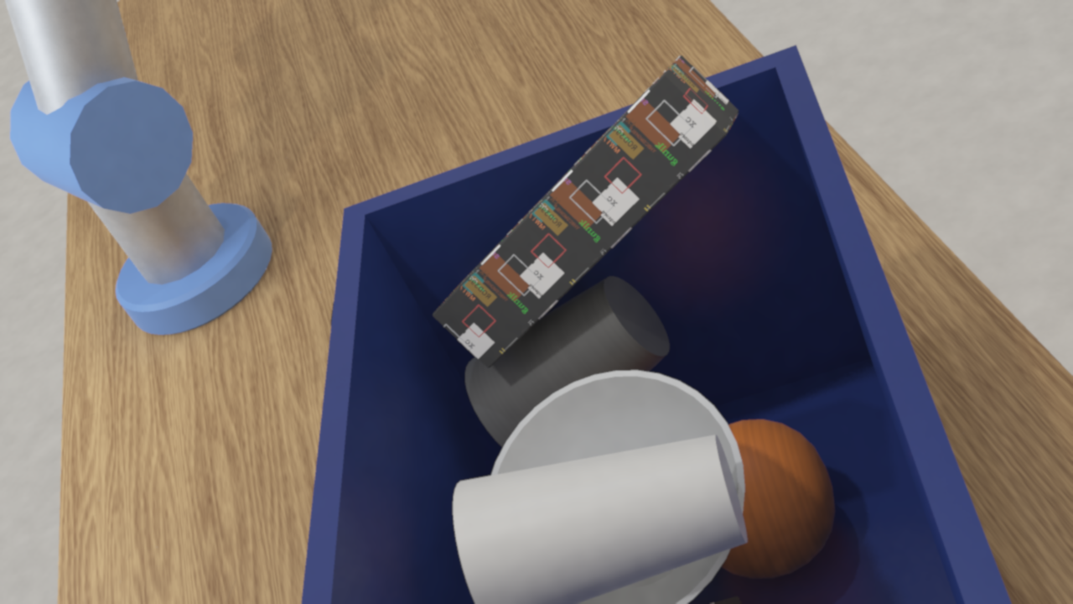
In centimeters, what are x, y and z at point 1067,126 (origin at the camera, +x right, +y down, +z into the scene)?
(82.6, -27.3, 217.6)

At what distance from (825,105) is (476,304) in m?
1.848

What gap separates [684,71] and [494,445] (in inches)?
11.29

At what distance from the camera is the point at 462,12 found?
140.8cm

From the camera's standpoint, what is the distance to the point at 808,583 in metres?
0.745

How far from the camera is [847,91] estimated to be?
2464 millimetres

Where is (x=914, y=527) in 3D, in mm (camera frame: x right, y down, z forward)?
(202, 120, 745)

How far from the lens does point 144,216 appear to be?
1123 mm

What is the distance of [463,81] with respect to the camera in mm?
1301

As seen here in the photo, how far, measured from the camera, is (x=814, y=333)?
832mm

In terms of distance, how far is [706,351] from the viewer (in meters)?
0.837

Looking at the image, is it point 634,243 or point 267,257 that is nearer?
point 634,243

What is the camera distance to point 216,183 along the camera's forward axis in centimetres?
134.0

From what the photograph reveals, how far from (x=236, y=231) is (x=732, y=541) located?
0.707 meters

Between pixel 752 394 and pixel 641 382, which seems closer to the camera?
pixel 641 382

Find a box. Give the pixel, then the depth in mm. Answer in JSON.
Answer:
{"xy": [588, 210], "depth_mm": 690}

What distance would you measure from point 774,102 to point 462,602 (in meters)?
0.304

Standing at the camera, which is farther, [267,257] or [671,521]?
[267,257]
